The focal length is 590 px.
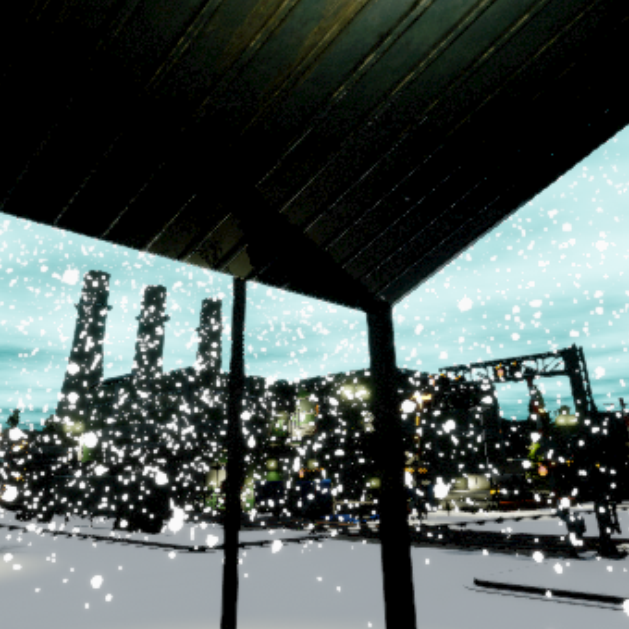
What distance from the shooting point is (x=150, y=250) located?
594 centimetres

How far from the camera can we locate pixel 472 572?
2592 cm

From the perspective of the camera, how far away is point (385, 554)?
301 inches

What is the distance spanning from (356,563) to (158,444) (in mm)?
44524

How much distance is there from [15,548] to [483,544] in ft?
83.3

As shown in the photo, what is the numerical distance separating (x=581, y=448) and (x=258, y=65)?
2867 cm

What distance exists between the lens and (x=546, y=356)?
104 ft

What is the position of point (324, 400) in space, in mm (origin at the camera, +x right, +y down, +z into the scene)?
(1045, 9804, 76470)

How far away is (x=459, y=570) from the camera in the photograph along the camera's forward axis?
86.7ft

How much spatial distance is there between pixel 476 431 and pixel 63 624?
7069 cm

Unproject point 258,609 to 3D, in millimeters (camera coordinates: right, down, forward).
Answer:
(-1687, 8161, 18718)

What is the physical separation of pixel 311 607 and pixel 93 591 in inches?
311

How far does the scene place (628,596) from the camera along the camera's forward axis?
62.4 feet

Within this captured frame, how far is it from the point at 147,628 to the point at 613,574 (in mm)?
16364

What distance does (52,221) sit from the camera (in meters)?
5.19

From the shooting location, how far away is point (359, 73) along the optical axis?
15.8 ft

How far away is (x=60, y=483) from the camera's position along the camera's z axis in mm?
53499

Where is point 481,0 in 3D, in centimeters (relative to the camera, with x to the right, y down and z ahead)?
(138, -259, 454)
